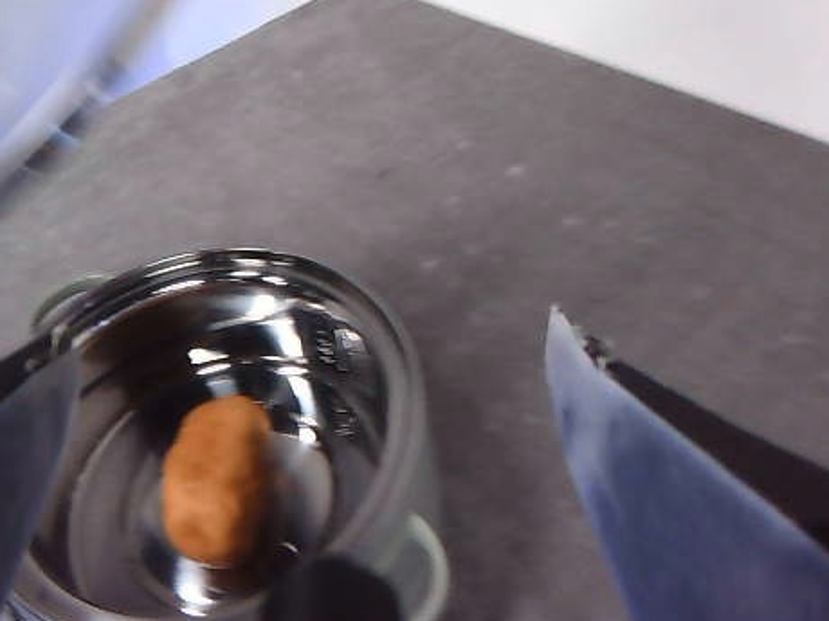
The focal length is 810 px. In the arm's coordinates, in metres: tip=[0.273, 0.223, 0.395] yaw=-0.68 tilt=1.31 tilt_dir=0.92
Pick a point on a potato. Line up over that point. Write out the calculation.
Potato: pixel (217, 479)
Where the gripper would land: below the picture
Error right in the picture ~ -0.072 m
Error up in the picture ~ 0.162 m
Picture right, in the arm's axes = (cos(yaw), sin(yaw)) = (cos(-0.68), sin(-0.68)) = (0.778, -0.629)
Picture up, in the arm's axes = (-sin(yaw), cos(yaw)) = (0.629, 0.778)
Move = error right * picture right + error up * picture up = -0.072 * (0.778, -0.629) + 0.162 * (0.629, 0.778) = (0.046, 0.171) m
Target = tip + move = (0.273, 0.223) + (0.046, 0.171) = (0.319, 0.394) m
Length of the move = sqrt(0.046**2 + 0.171**2) = 0.177 m
Lined up before moving (within 0.02 m)? 0.177 >= 0.02, so no
